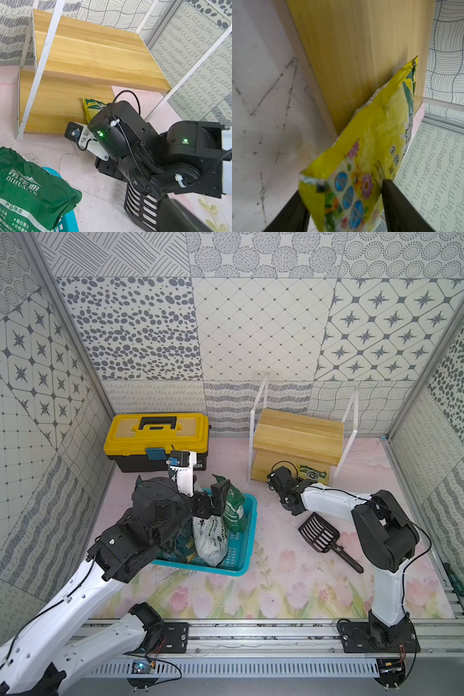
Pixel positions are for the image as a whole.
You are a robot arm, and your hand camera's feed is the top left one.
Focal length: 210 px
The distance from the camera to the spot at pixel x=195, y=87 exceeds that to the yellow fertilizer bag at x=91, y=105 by 0.299 m.
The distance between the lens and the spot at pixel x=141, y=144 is 0.317 m.
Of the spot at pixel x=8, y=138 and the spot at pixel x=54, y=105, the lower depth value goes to the spot at pixel x=8, y=138.
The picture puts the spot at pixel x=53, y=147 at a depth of 0.502 m.
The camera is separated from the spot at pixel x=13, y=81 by 0.554 m.
